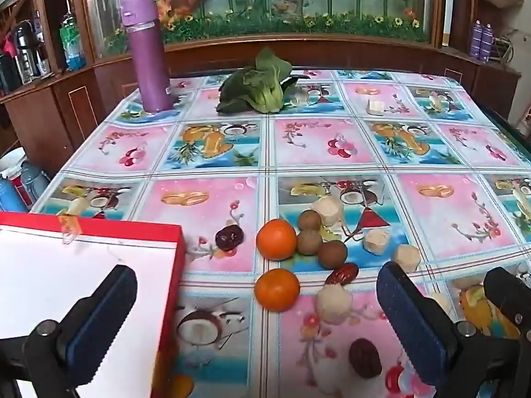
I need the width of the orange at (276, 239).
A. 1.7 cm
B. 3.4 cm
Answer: B
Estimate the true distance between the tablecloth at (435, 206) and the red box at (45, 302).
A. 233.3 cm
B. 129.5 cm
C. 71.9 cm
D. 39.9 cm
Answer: D
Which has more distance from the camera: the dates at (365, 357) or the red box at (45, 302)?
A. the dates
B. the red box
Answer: B
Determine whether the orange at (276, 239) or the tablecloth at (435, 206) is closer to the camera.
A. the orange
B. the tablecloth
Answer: A
